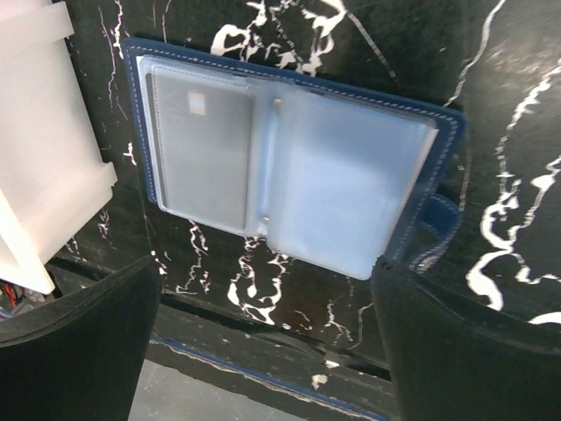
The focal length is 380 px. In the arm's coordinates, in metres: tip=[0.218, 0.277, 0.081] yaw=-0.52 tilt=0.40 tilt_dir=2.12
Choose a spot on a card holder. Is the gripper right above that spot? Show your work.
Card holder: at (286, 160)
Going straight down, the gripper lands at: (303, 187)
Gap right in the picture ≈ -0.010 m
Gap up in the picture ≈ 0.013 m
Picture right, in the arm's axes = (cos(yaw), sin(yaw)) = (cos(-0.52), sin(-0.52)) = (0.868, -0.497)
Picture up, in the arm's axes = (-sin(yaw), cos(yaw)) = (0.497, 0.868)
Move = gap right × picture right + gap up × picture up = -0.010 × (0.868, -0.497) + 0.013 × (0.497, 0.868) = (-0.002, 0.016) m
Goal = tip + move = (0.218, 0.277) + (-0.002, 0.016) = (0.216, 0.293) m
Length of the move = √((-0.002)² + 0.016²) = 0.016 m
Lined up (within 0.02 m)? 0.016 < 0.02, so yes
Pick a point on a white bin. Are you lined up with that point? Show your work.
White bin: at (7, 180)
Going straight down, the gripper lands at: (303, 187)
Gap right in the picture ≈ -0.136 m
Gap up in the picture ≈ 0.005 m
Picture right, in the arm's axes = (cos(yaw), sin(yaw)) = (cos(-0.52), sin(-0.52)) = (0.868, -0.497)
Picture up, in the arm's axes = (-sin(yaw), cos(yaw)) = (0.497, 0.868)
Move = gap right × picture right + gap up × picture up = -0.136 × (0.868, -0.497) + 0.005 × (0.497, 0.868) = (-0.116, 0.072) m
Goal = tip + move = (0.218, 0.277) + (-0.116, 0.072) = (0.102, 0.349) m
Length of the move = √((-0.116)² + 0.072²) = 0.137 m
Lined up (within 0.02 m)? 0.137 ≥ 0.02, so no
